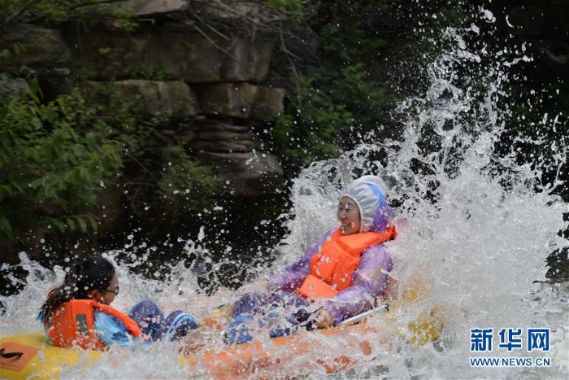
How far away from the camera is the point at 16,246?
443 inches

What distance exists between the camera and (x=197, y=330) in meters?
7.39

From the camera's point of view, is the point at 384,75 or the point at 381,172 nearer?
the point at 381,172

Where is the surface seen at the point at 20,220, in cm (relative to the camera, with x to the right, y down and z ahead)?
(-172, 20, 1016)

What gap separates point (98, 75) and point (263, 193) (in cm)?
208

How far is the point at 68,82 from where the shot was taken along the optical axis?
1195 cm

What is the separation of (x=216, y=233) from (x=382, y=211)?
17.7ft

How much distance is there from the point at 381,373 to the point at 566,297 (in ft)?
11.9

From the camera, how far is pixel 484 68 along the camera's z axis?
18266 mm

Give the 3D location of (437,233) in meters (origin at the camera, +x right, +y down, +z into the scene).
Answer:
(0.83, 0.24, 8.48)

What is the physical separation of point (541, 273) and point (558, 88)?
9.76 m

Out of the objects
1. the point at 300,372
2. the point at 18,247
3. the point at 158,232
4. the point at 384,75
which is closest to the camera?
the point at 300,372

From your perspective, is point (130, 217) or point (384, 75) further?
point (384, 75)

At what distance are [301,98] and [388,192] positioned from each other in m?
3.88

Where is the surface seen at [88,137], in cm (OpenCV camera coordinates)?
(-114, -31, 905)

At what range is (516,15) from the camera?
18547mm

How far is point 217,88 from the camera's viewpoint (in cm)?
1339

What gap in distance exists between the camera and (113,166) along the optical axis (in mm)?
10727

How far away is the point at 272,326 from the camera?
302 inches

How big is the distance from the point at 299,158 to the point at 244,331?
23.4 ft

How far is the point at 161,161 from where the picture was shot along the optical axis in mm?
12984

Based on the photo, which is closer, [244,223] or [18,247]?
[18,247]

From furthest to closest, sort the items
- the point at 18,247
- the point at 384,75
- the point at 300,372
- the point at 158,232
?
the point at 384,75
the point at 158,232
the point at 18,247
the point at 300,372
